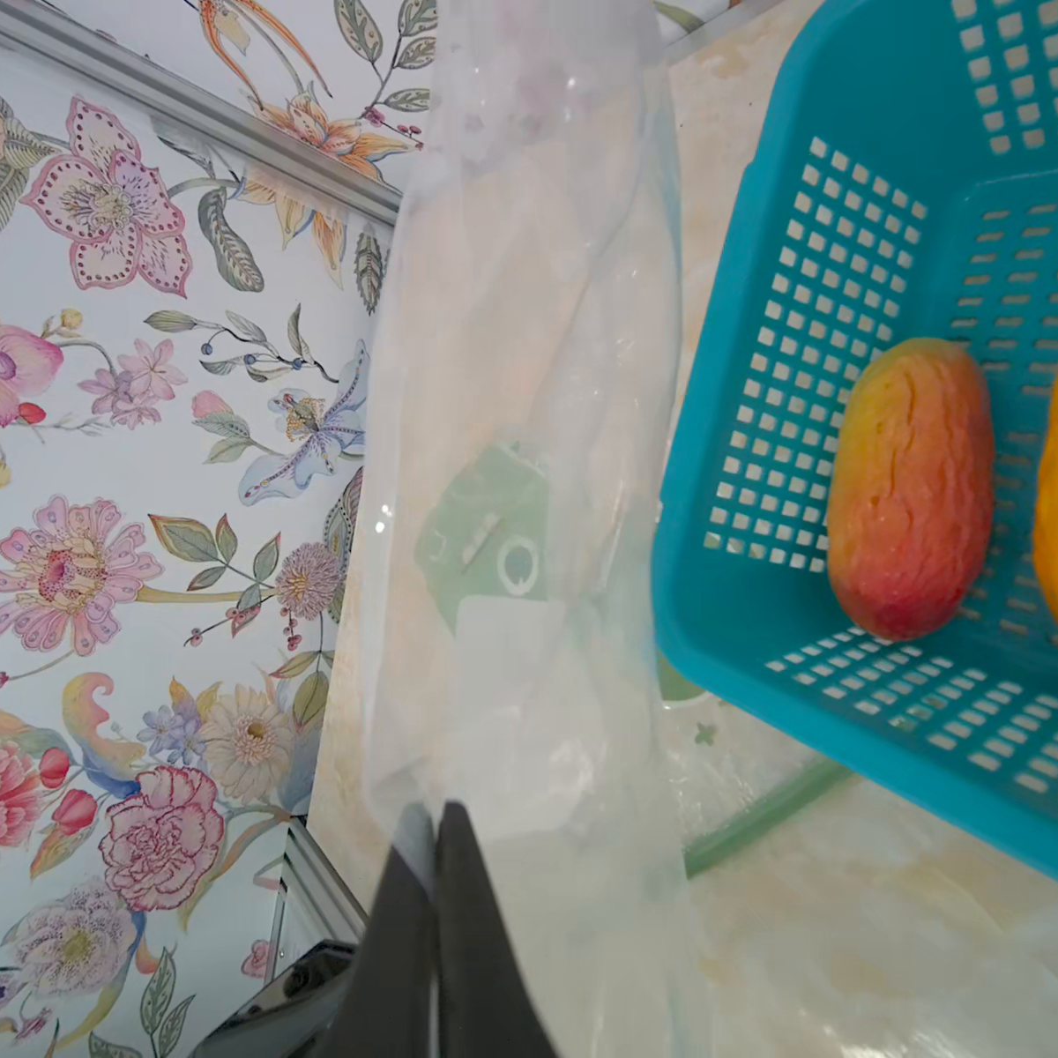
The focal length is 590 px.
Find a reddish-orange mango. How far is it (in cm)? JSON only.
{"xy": [909, 495], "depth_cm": 22.6}
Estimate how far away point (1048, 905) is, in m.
0.223
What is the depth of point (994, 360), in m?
0.252
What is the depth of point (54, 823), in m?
0.612
